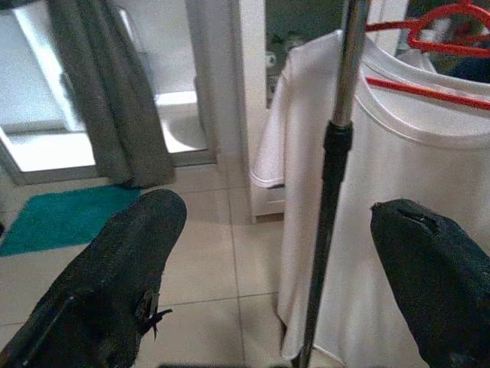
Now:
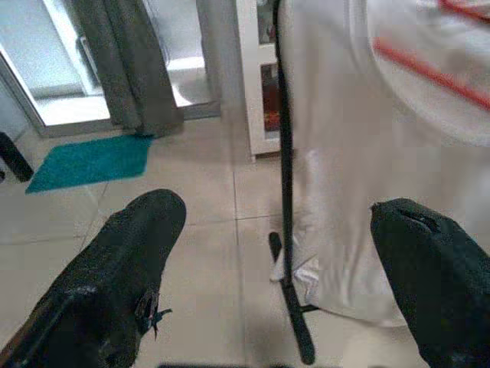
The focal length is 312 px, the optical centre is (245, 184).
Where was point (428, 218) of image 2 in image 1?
on the gripper
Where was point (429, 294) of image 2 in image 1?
on the gripper
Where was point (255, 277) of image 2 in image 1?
out of view
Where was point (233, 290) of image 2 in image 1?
out of view
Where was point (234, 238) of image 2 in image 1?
[238, 320]
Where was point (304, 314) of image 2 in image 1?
out of view
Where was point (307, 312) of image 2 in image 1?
out of view
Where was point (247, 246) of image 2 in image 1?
[253, 331]
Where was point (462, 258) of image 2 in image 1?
on the gripper
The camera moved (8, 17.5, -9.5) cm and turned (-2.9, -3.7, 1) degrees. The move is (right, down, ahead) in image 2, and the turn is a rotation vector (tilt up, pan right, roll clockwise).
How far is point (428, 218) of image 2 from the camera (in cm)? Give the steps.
Match in image 1: it moves with the camera, so can't triangulate
Depth ≈ 7.9 cm
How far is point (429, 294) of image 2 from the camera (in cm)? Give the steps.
Match in image 1: it moves with the camera, so can't triangulate
Depth ≈ 7.2 cm
